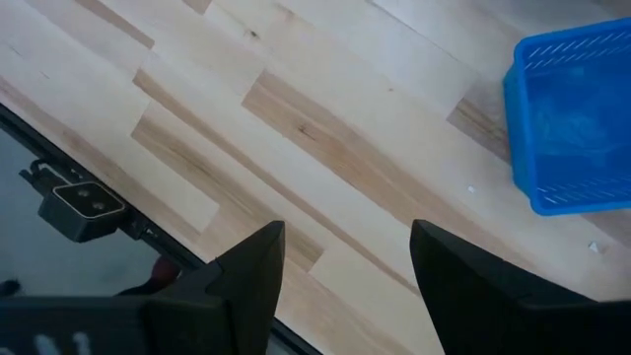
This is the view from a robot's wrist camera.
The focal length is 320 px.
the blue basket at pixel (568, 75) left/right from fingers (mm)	right by 185
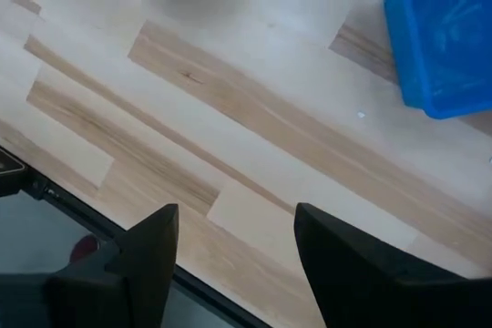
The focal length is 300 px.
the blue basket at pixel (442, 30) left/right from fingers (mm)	right by 170
